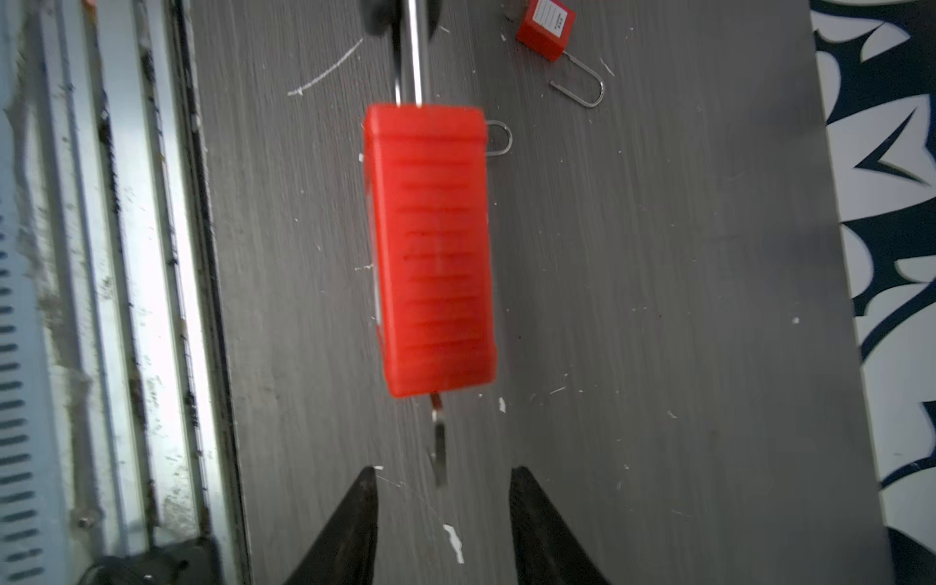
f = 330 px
Question: How wide should I open the fingers to get around the red block-shaped plastic padlock at 424,145, in centimetres? Format: JSON
Answer: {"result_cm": 2.0}

Question: Please report the distance between the lens and the red block-shaped plastic padlock at 424,145. (in centimetres) Format: JSON
Answer: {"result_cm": 5.3}

